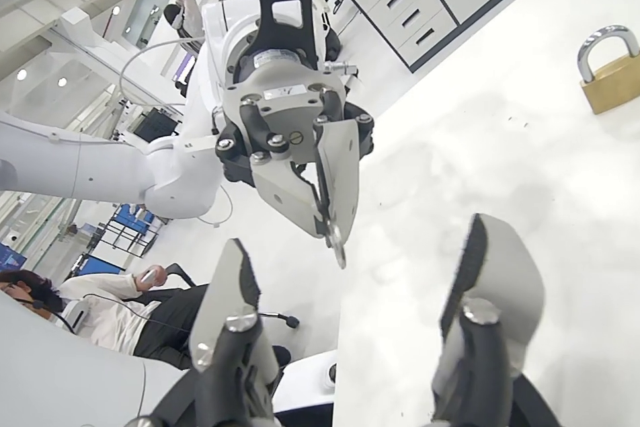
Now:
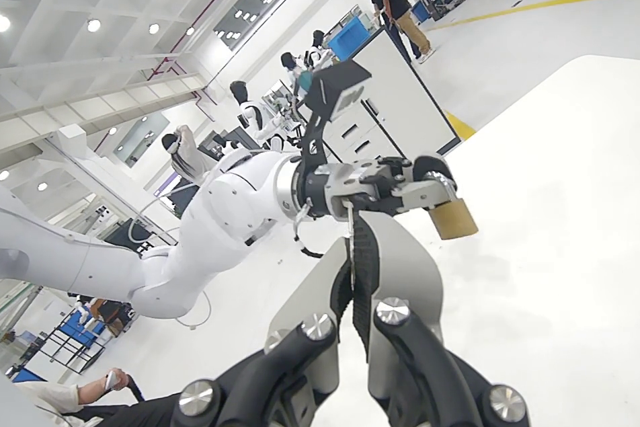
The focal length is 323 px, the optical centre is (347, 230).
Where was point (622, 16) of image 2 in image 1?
out of view
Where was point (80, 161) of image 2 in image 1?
[91, 50]
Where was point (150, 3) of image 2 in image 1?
out of view
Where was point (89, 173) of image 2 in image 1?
[103, 61]
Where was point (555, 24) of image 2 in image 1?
out of view
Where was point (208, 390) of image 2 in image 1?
on the gripper
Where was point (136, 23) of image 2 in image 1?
out of view
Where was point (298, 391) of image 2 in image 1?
on the gripper
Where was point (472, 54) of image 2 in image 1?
out of view
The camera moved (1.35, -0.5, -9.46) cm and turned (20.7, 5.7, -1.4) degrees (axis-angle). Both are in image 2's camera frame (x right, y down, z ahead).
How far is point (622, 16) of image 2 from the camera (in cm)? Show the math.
In image 1: out of view, so can't triangulate
Depth ≈ 197.8 cm
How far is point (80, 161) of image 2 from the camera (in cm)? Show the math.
In image 1: (91, 50)
Lens distortion: too large to triangulate
Depth ≈ 418.5 cm
